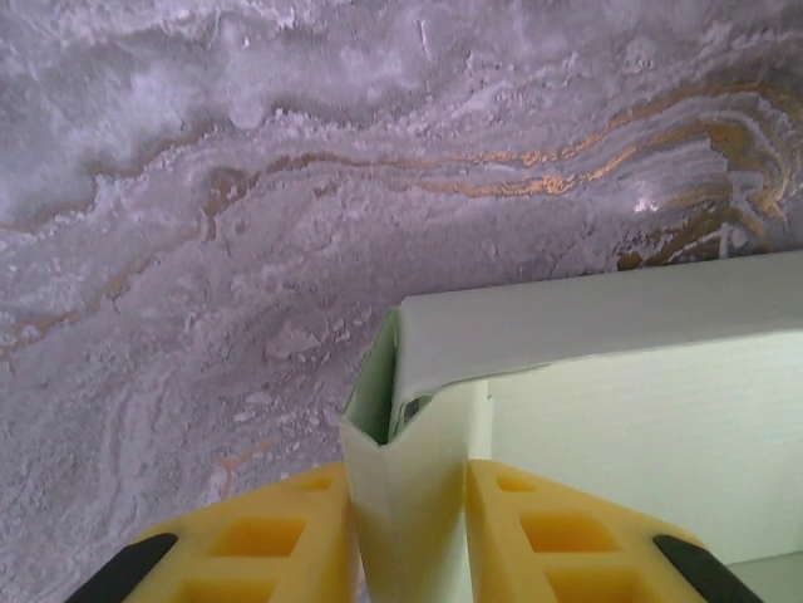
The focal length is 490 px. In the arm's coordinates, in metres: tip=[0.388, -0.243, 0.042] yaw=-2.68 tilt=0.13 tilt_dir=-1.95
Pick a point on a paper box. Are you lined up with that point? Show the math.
Paper box: pixel (643, 388)
Where the gripper would land: (414, 487)
Offset right in the image ≈ 0.055 m
Offset up in the image ≈ 0.006 m
Image right, in the arm's axes = (cos(yaw), sin(yaw)) = (cos(-2.68), sin(-2.68)) = (-0.895, -0.445)
Image up, in the arm's axes = (-sin(yaw), cos(yaw)) = (0.445, -0.895)
Move = offset right × image right + offset up × image up = 0.055 × (-0.895, -0.445) + 0.006 × (0.445, -0.895) = (-0.047, -0.030) m
Target = tip + move = (0.388, -0.243) + (-0.047, -0.030) = (0.341, -0.273) m
Length of the move = √((-0.047)² + (-0.030)²) = 0.056 m
Lined up (within 0.02 m)? 0.056 ≥ 0.02, so no
